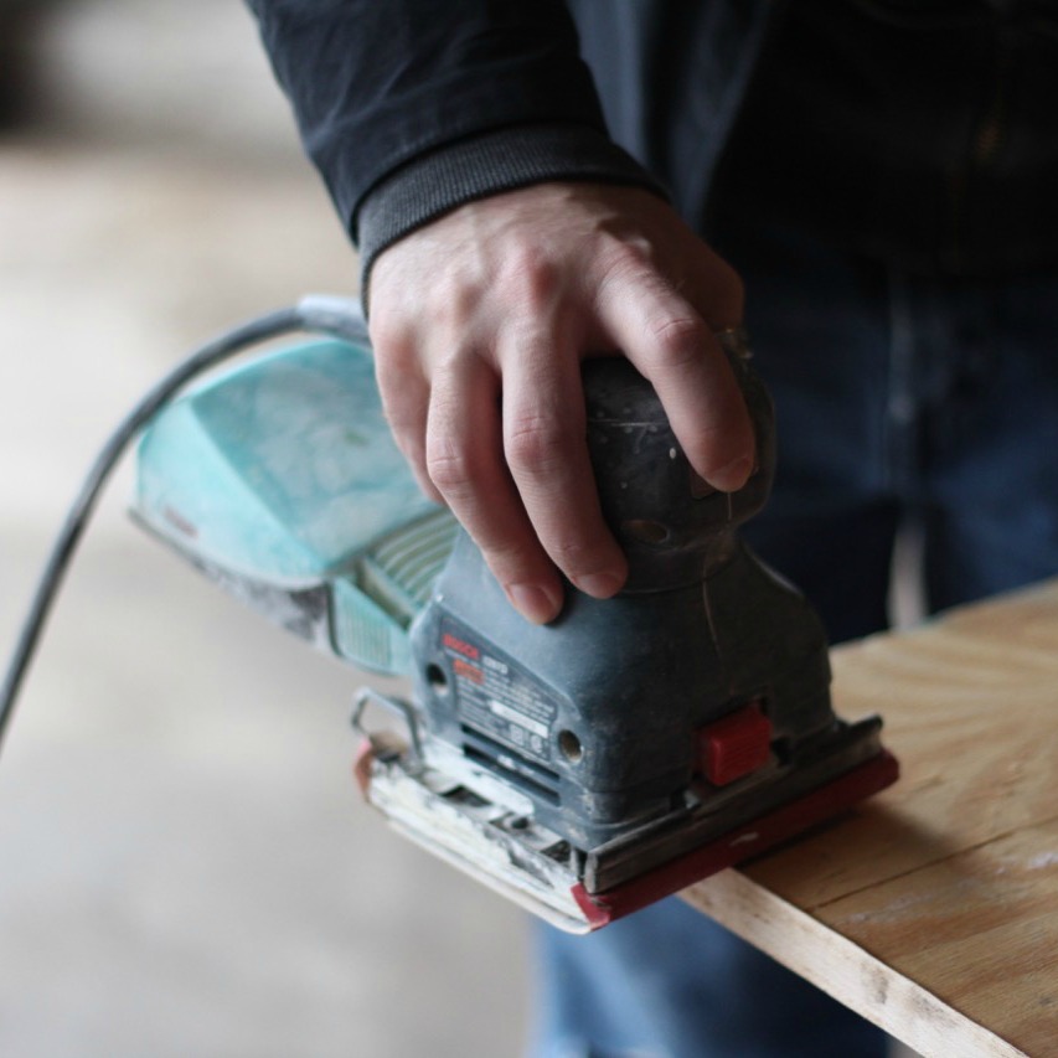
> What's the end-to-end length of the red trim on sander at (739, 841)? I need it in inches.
4 in
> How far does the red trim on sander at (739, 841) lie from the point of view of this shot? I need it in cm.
70 cm
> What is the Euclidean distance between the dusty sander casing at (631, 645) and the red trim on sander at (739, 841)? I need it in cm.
7 cm
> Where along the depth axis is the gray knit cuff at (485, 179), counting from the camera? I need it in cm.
70 cm
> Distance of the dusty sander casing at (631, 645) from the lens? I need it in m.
0.68 m
